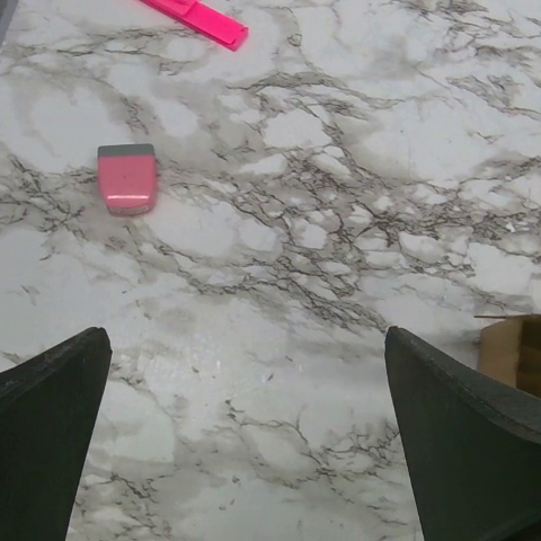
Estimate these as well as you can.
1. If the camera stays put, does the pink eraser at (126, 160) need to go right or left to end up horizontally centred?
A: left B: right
B
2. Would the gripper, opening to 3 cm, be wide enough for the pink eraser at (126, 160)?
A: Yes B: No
B
